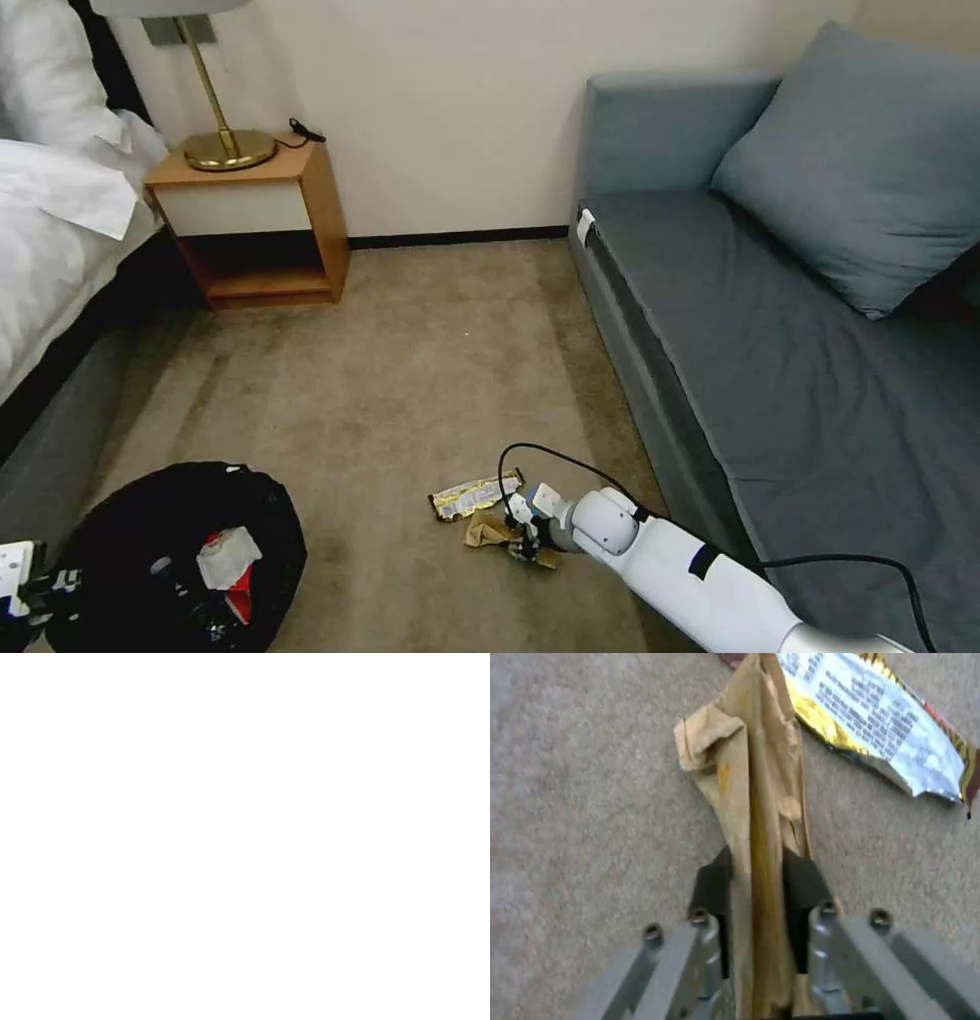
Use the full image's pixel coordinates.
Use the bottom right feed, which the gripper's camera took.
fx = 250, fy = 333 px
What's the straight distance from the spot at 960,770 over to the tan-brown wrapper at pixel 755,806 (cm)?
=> 13.4 centimeters
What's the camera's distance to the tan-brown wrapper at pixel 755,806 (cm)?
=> 12.1 centimeters
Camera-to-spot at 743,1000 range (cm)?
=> 12.1 centimeters
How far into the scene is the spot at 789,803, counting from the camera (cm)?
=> 13.2 centimeters
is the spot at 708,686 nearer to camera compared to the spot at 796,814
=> No
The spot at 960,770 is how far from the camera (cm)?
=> 15.3 centimeters
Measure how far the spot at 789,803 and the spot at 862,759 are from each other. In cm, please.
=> 6.1 centimeters
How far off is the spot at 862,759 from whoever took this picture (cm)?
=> 15.5 centimeters
